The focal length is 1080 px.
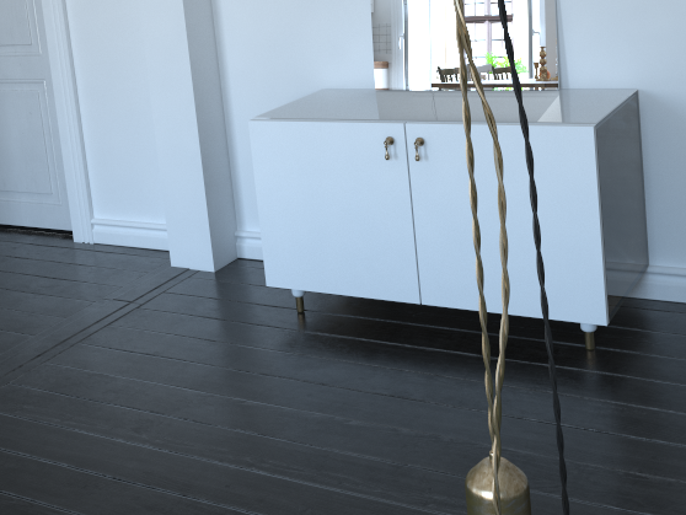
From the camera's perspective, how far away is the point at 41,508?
9.53 feet

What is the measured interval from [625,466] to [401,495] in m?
0.56

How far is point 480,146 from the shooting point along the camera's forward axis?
3.41 m

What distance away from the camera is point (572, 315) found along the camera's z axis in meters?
3.46

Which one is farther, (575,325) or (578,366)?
(575,325)

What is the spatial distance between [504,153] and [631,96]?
2512 mm

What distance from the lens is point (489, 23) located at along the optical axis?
3812mm

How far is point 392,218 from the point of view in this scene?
3640mm

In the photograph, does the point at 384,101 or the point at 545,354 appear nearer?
the point at 545,354

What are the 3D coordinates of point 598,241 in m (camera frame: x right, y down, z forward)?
(0.75, -0.06, 3.34)

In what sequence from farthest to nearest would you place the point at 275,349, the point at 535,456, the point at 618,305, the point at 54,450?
the point at 618,305 → the point at 275,349 → the point at 54,450 → the point at 535,456

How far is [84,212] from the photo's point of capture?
16.5 feet

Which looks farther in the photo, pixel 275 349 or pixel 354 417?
pixel 275 349

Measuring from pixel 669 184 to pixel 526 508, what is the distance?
10.8ft

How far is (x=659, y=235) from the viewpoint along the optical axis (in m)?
3.83

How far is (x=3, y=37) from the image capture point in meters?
5.03

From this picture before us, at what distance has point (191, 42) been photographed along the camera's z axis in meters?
4.25

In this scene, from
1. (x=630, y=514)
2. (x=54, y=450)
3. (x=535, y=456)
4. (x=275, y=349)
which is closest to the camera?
(x=630, y=514)

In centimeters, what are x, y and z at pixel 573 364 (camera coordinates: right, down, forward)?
(69, 31, 347)

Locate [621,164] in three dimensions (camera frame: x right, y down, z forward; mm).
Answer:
(2213, -761, 8901)

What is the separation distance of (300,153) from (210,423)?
3.20 ft

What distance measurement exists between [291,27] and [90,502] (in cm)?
206

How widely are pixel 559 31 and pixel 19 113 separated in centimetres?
271
